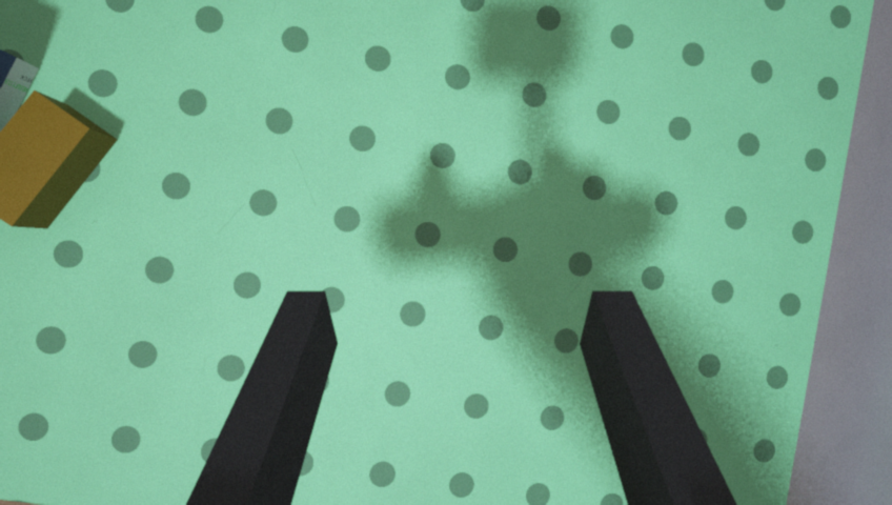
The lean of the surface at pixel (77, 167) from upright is 0°.
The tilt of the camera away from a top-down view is 6°.
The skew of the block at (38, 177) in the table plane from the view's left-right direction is 54°.
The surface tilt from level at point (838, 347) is 90°.
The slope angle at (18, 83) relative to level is 90°.
